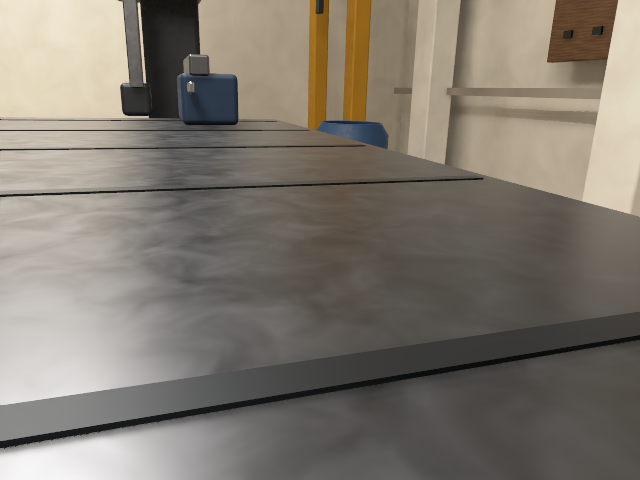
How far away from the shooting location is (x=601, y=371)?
0.243 m

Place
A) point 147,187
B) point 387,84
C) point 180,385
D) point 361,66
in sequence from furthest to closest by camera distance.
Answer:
point 387,84 → point 361,66 → point 147,187 → point 180,385

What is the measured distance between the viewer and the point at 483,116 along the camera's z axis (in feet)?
15.484

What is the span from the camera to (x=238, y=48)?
215.73 inches

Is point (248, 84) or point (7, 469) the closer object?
point (7, 469)

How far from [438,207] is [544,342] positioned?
33.5 centimetres

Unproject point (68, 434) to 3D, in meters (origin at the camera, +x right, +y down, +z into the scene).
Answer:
(-0.096, 0.074, 0.188)

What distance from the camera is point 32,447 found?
7.18 inches

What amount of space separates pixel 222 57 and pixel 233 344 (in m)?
5.691

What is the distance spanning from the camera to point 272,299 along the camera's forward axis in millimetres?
316

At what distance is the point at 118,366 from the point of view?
237 mm

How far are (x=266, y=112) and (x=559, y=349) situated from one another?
227.50 inches

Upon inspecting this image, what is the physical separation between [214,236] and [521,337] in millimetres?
279

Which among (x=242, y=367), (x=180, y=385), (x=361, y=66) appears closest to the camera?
(x=180, y=385)

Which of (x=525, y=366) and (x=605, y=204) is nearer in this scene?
(x=525, y=366)

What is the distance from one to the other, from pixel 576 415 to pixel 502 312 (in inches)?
4.00

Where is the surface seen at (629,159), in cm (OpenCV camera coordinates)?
(177.7, -46.2, 282.4)

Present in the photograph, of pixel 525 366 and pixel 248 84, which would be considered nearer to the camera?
pixel 525 366

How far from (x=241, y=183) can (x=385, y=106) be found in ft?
19.104

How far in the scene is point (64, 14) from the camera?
192.66 inches

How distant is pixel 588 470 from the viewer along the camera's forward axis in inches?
7.01

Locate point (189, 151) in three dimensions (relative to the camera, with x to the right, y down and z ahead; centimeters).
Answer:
(-27.6, -18.7, 104.2)

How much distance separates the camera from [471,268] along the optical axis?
38.2cm
